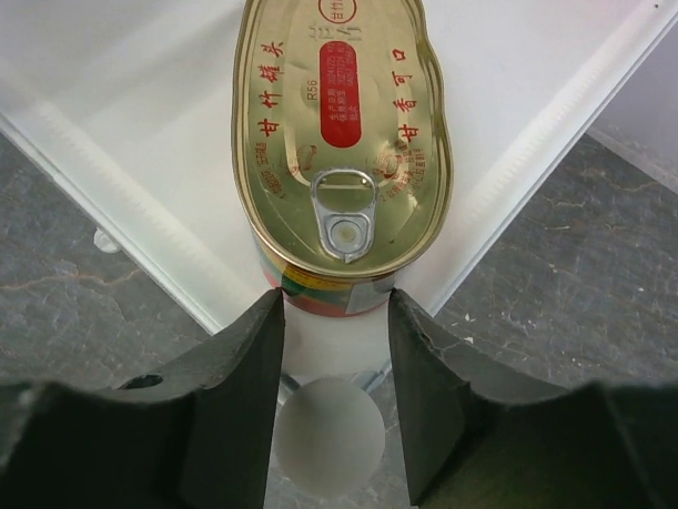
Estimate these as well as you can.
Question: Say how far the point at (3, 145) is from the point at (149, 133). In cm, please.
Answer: ~48.0 centimeters.

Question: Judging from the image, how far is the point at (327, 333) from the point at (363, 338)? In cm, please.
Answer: ~1.3 centimeters.

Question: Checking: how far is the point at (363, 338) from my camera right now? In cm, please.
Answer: ~15.5 centimeters.

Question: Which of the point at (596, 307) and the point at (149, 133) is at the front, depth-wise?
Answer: The point at (149, 133).

